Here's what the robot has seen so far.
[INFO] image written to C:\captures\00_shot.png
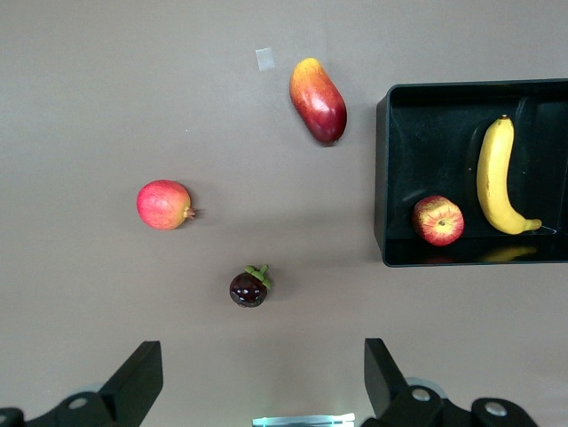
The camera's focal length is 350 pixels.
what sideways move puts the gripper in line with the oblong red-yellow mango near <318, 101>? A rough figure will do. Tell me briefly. Around 2 in to the right.
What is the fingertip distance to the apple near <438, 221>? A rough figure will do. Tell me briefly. Close to 16 in.
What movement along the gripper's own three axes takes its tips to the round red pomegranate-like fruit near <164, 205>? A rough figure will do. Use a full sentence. It's 7 in to the left, 2 in up and 13 in forward.
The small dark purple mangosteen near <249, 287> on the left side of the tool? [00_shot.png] Yep.
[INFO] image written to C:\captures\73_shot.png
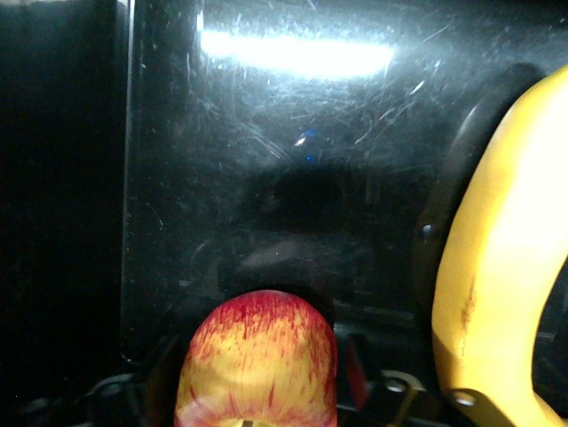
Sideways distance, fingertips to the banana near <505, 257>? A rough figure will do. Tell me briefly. Roughly 4 in to the right.
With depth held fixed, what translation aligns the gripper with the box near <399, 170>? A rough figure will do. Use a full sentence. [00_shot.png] Move 7 in to the right and 4 in up to align with the box near <399, 170>.
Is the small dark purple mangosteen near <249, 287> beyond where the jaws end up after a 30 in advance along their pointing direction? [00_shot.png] Nope.
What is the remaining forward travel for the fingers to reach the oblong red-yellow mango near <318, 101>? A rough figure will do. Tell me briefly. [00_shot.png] That'd be 13 in.
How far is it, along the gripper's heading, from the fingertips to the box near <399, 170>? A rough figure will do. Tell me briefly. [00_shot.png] Roughly 15 in ahead of the tips.
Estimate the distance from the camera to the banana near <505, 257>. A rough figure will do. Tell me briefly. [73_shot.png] Approximately 5 in.
